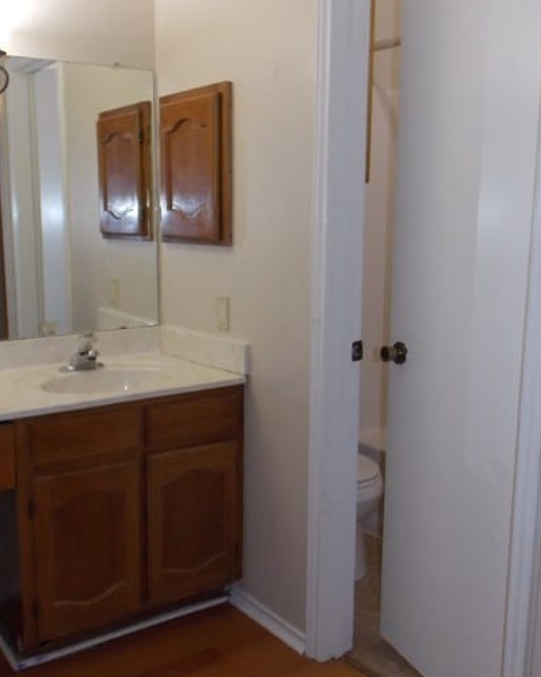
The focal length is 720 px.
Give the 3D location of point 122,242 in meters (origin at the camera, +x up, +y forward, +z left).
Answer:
(0.36, 2.67, 0.56)

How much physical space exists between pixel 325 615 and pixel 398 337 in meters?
0.88

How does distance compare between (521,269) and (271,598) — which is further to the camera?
(271,598)

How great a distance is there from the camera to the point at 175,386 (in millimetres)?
2281

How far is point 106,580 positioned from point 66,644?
0.81 feet

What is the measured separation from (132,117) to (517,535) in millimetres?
1903

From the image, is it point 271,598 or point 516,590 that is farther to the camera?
point 271,598

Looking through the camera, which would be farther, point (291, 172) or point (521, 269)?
point (291, 172)

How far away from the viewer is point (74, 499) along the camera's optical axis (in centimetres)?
212

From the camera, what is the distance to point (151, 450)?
7.40 ft

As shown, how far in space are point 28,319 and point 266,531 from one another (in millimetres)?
1089

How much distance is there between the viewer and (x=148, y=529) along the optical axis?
229 cm

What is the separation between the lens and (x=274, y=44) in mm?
2151

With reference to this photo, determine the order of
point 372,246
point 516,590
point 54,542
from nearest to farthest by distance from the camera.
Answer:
1. point 516,590
2. point 54,542
3. point 372,246

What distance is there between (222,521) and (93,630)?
534mm

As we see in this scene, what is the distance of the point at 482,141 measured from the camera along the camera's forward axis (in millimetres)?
1834

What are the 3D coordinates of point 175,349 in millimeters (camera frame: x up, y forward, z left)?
(-43, 2725, 363)

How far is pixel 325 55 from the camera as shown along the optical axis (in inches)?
77.4

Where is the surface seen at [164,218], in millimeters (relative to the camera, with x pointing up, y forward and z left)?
(451, 2676, 398)

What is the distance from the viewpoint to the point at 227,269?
244 cm

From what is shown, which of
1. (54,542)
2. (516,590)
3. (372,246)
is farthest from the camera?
(372,246)

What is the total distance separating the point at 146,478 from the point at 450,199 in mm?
1221

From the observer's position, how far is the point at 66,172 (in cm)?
253
